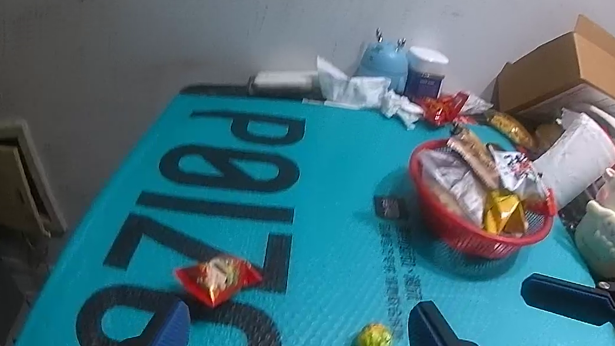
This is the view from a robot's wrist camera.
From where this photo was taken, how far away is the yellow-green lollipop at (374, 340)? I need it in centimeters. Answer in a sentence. From the lens, the yellow-green lollipop at (374, 340) is about 25.5 cm away.
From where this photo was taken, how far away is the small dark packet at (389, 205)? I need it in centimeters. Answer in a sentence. From the lens, the small dark packet at (389, 205) is about 40.5 cm away.
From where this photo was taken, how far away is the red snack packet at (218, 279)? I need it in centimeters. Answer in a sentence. From the lens, the red snack packet at (218, 279) is about 27.0 cm away.
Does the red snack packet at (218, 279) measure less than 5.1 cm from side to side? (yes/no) yes
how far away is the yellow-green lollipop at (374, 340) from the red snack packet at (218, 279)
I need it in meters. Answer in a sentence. The vector from the red snack packet at (218, 279) to the yellow-green lollipop at (374, 340) has a length of 0.128 m.
